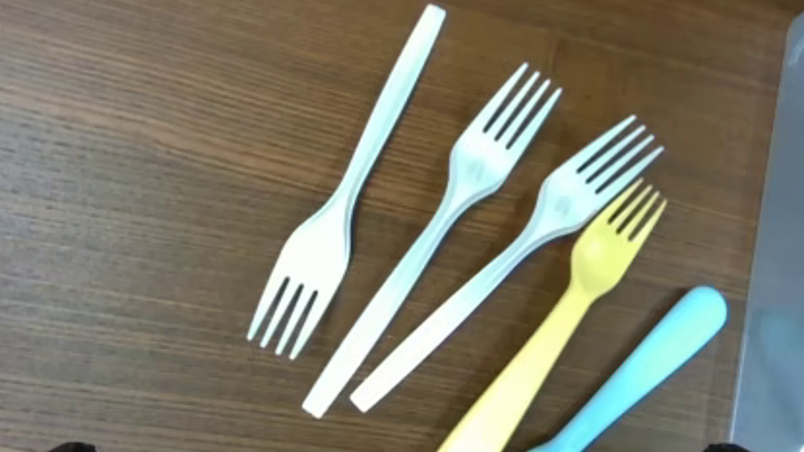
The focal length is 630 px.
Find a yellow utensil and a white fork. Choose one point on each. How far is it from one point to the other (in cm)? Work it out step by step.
Yellow utensil: pixel (618, 231), depth ≈ 28.2 cm
White fork: pixel (489, 150), depth ≈ 27.4 cm
Offset in the image plane ≈ 6.9 cm
Depth offset = 28.2 - 27.4 = 0.8 cm
Total distance = √(offset in the image plane² + depth offset²) = √(6.9² + 0.8²) = 6.9 cm
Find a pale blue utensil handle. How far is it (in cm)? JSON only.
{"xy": [690, 324], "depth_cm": 27.6}
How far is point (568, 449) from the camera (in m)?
0.262
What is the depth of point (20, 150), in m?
0.244
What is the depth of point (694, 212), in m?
0.292
